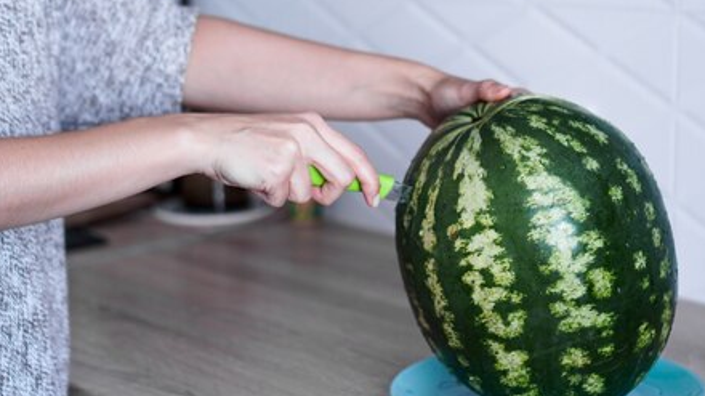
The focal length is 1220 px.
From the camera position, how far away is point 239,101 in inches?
58.7

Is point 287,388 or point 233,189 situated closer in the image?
point 287,388

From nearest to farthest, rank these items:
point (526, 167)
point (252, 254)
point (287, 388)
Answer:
point (526, 167), point (287, 388), point (252, 254)

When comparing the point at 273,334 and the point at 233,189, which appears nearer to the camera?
the point at 273,334

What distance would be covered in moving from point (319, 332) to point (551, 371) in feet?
1.65

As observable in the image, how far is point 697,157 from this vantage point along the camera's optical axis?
1585mm

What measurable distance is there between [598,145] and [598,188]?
5 centimetres

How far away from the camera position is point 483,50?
1816 mm

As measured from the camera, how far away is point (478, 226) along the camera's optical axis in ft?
3.65

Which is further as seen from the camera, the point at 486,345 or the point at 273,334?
the point at 273,334

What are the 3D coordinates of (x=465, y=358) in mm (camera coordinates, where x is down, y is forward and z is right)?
(153, 1166, 108)

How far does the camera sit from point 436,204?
1.15 meters

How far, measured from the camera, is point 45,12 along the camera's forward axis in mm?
1351

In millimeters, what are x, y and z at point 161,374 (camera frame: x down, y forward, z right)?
(210, 1462, -228)

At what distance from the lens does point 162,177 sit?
3.65ft

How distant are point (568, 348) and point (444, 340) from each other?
12 centimetres

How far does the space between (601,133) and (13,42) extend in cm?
60

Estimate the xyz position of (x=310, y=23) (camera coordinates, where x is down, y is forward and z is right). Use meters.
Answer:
(-0.30, 2.11, -0.07)

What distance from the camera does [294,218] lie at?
219cm

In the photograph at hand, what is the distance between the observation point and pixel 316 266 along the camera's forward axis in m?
1.89

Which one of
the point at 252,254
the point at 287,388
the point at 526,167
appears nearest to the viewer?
the point at 526,167

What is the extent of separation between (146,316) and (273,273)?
25 cm

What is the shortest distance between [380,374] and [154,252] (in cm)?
71
